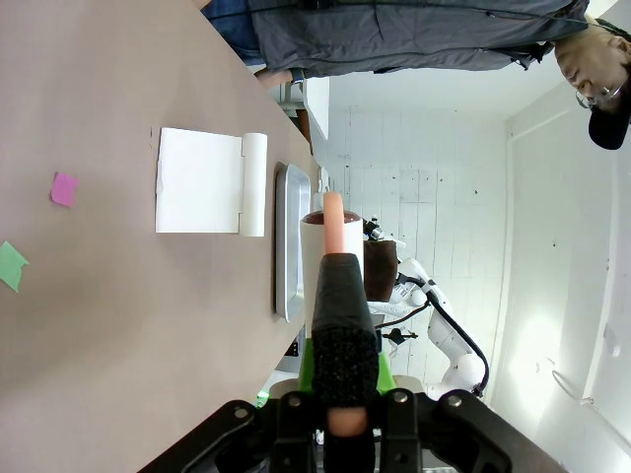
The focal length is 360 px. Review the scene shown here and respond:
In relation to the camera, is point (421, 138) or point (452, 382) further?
point (421, 138)

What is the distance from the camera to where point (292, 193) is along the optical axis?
902mm

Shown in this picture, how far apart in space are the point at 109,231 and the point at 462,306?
12.909 ft

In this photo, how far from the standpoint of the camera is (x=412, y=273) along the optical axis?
1.16 metres

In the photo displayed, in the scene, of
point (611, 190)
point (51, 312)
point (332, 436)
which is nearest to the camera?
point (332, 436)

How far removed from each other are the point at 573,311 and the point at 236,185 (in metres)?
2.80

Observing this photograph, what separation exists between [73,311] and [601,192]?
9.005 ft

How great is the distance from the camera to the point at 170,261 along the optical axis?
1.148ft

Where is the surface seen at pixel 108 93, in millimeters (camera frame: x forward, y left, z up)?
(232, 162, 117)

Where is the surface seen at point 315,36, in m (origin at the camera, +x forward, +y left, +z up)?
(0.594, -0.001, 0.382)

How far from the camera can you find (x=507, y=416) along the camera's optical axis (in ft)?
9.99

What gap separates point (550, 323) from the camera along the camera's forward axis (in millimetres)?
2527

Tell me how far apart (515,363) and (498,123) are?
102.22 inches

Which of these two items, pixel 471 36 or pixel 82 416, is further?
pixel 471 36

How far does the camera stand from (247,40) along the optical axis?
621mm

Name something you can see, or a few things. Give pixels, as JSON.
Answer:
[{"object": "pink roller handle", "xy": [334, 222]}]

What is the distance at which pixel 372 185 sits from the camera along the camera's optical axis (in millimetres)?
3770

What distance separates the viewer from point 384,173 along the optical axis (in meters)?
3.75
